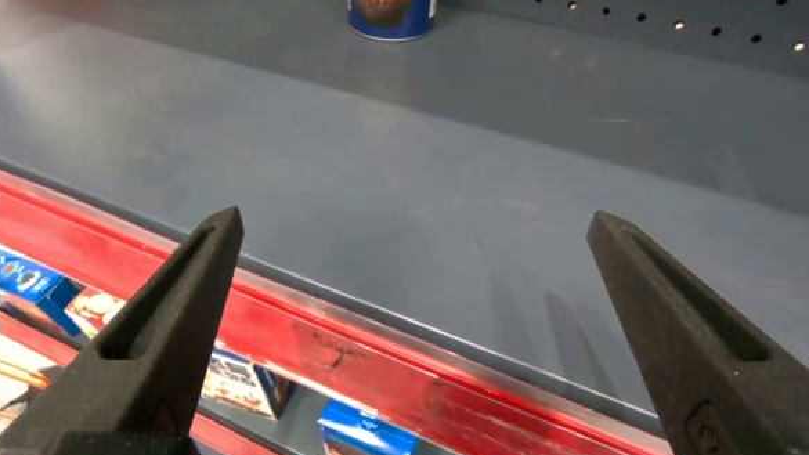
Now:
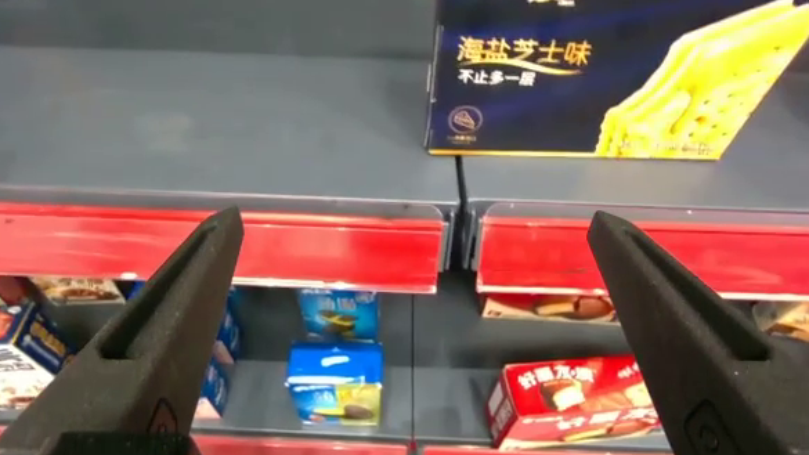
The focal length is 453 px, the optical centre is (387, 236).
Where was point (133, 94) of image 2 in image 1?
[531, 216]
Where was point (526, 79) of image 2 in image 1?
out of view
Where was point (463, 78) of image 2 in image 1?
out of view
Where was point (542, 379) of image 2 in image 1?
out of view
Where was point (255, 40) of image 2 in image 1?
[686, 162]
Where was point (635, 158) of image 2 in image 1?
out of view
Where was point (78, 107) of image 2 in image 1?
[458, 216]
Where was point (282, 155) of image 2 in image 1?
hidden
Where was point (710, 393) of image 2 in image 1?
on the gripper
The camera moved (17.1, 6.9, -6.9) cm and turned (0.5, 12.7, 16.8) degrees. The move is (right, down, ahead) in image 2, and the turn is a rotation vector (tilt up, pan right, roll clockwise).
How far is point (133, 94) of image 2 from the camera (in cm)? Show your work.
Same point in image 1: (531, 216)
Lens distortion: small
Without the rotation = (531, 216) rotated by (-0.5, -12.7, -16.8) degrees = (417, 196)
Parallax in x = 417 - 133 = 284 px
Pixels from centre = 417 - 387 = 30 px
Depth = (focal length · move right - pixels from centre · move ahead) / parallax = (453 · 17.1 - 30 · (-6.9)) / 284 = (7746.3 - (-207)) / 284 = 7953.3 / 284 = 28.0 cm
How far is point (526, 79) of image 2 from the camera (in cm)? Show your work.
Same point in image 1: out of view, so can't triangulate
Depth by eye ≈ 21.2 cm
